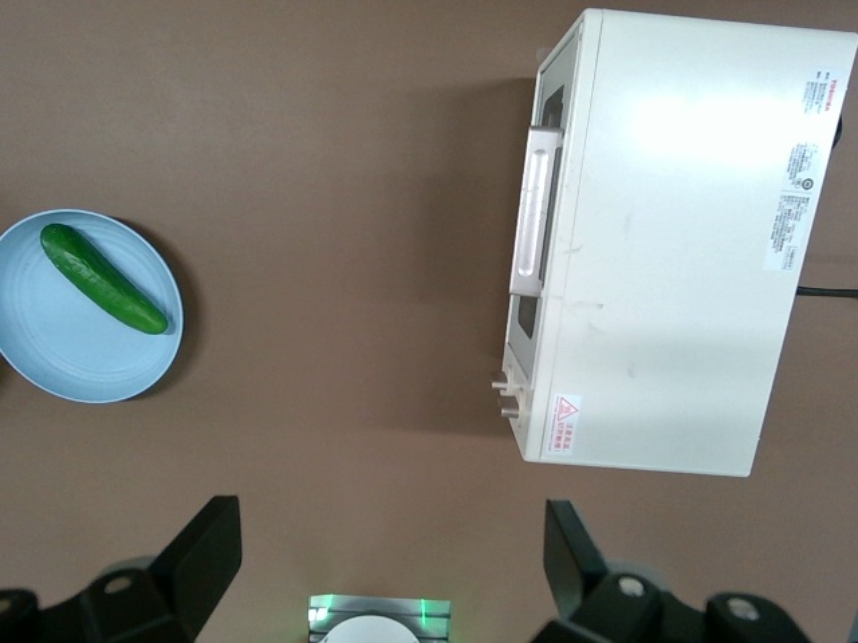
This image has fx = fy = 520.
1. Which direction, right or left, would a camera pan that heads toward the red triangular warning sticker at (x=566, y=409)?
right
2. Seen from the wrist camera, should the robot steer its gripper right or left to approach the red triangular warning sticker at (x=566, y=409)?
right
